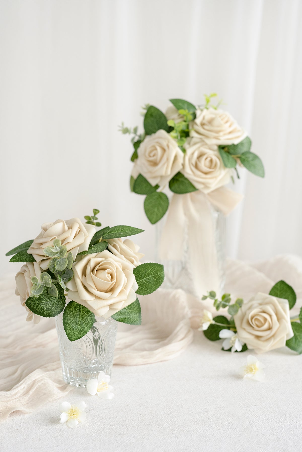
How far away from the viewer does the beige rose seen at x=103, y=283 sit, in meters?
About 0.715 m.
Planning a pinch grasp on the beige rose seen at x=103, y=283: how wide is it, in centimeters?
About 7.3 cm.
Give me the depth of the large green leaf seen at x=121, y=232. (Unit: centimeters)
About 76.6 cm.
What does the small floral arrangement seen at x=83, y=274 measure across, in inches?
About 6.8 in.
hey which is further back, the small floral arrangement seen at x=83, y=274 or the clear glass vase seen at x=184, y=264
The clear glass vase.
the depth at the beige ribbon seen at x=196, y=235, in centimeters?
About 101.9 cm.
